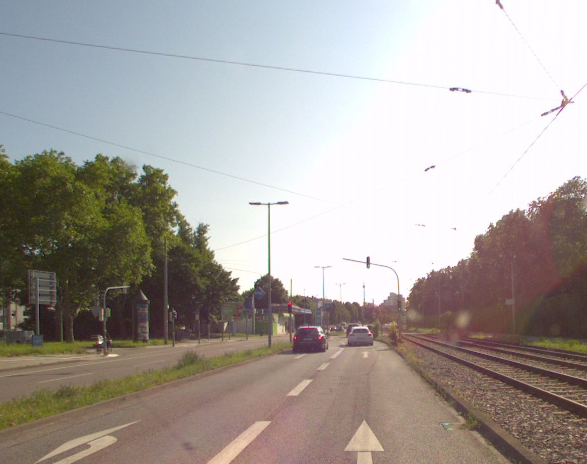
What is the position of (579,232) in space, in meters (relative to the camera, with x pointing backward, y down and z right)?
(-42.82, -0.15, 26.34)

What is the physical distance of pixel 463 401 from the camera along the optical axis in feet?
28.1

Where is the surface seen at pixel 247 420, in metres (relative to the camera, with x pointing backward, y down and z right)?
(-8.07, 3.12, -0.75)

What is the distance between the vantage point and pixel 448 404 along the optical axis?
872cm

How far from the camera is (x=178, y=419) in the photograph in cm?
845

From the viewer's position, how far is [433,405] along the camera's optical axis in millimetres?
8996

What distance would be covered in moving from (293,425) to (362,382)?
5.89 meters

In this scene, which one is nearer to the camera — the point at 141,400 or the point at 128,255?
the point at 141,400

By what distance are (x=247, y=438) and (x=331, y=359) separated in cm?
1626

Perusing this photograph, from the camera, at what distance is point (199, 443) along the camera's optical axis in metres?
6.51

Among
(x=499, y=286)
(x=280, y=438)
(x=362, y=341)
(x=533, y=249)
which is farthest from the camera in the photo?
(x=499, y=286)

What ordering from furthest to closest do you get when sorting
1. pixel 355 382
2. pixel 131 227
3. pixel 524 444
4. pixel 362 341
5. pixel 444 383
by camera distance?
pixel 131 227 > pixel 362 341 > pixel 355 382 > pixel 444 383 > pixel 524 444

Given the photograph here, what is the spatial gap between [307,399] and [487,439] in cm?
495

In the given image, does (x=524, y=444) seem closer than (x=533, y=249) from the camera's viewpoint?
Yes

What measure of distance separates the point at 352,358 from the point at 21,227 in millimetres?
38178

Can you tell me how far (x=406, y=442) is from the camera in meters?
6.12

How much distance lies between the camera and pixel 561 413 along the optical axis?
737 cm

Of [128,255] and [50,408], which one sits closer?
[50,408]

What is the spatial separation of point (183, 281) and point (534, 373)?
65097mm

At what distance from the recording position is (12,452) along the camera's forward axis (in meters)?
6.46

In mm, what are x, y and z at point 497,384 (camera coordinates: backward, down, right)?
(-11246, 3683, 5085)

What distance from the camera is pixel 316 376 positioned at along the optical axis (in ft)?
49.1

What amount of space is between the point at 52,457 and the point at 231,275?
2959 inches
